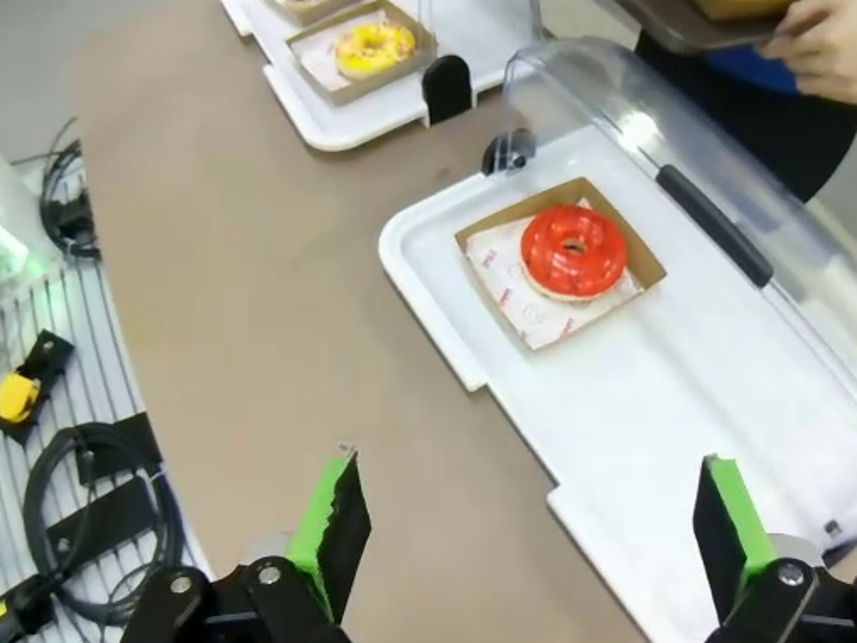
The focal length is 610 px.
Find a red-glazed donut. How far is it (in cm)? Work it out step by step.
Position in the image: (572, 247)
Edges: (522, 253), (626, 253)
Span in the image = 626 - 522 = 104 px
Real span ≈ 9.1 cm
Depth = focal length * real span / span in the image = 610 * 9.1 / 104 = 53.4 cm
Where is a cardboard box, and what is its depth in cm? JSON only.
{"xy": [302, 12], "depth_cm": 69.4}
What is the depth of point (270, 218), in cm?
56.7
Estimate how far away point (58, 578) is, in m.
0.48
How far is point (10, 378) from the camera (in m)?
0.56
